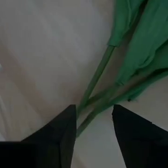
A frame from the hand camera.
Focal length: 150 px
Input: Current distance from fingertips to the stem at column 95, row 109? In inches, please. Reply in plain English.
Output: Around 0.5 in, I'd say.
